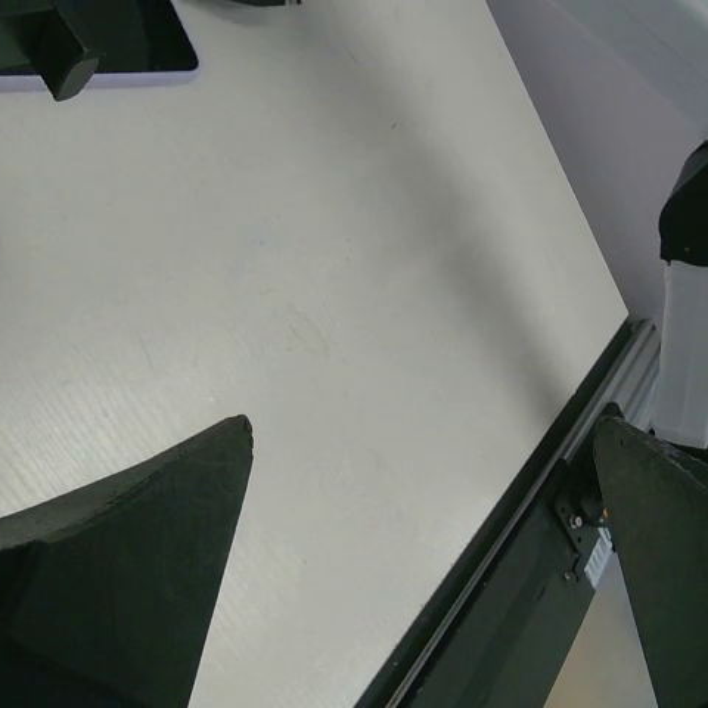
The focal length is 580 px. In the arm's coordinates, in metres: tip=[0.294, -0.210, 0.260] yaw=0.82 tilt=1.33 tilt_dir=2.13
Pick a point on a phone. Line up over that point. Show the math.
Phone: at (140, 37)
Where the gripper would land: (105, 497)
Error right in the picture ≈ -0.032 m, ignoring height (the point only appears right of the landing spot because of the viewpoint)
Error up in the picture ≈ 0.290 m
Picture right, in the arm's axes = (cos(yaw), sin(yaw)) = (cos(0.82), sin(0.82)) = (0.682, 0.731)
Picture up, in the arm's axes = (-sin(yaw), cos(yaw)) = (-0.731, 0.682)
Move = error right · picture right + error up · picture up = -0.032 · (0.682, 0.731) + 0.290 · (-0.731, 0.682) = (-0.234, 0.174) m
Goal = tip + move = (0.294, -0.210) + (-0.234, 0.174) = (0.060, -0.036) m
Distance to move = √((-0.234)² + 0.174²) = 0.292 m
Lined up to begin with (within 0.02 m)? 0.292 ≥ 0.02, so no
